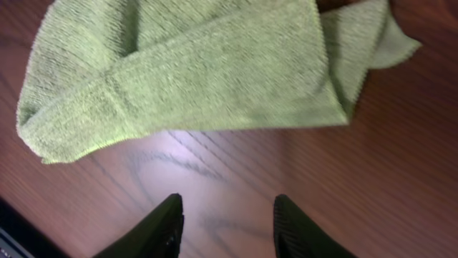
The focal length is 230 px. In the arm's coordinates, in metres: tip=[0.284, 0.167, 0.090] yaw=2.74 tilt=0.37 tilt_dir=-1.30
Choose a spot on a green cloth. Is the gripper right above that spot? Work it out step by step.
Green cloth: at (147, 67)
Spot straight below the gripper: (255, 153)
Error right in the image ≈ -0.071 m
Error up in the image ≈ 0.067 m
Image right, in the arm's axes = (cos(yaw), sin(yaw)) = (cos(2.74), sin(2.74)) = (-0.920, 0.391)
Image up, in the arm's axes = (-sin(yaw), cos(yaw)) = (-0.391, -0.920)
Move = error right × image right + error up × image up = -0.071 × (-0.920, 0.391) + 0.067 × (-0.391, -0.920) = (0.039, -0.089) m
Goal = tip + move = (0.284, 0.167) + (0.039, -0.089) = (0.323, 0.078) m
Distance to move = √(0.039² + (-0.089)²) = 0.097 m
Lined up (within 0.02 m)? 0.097 ≥ 0.02, so no
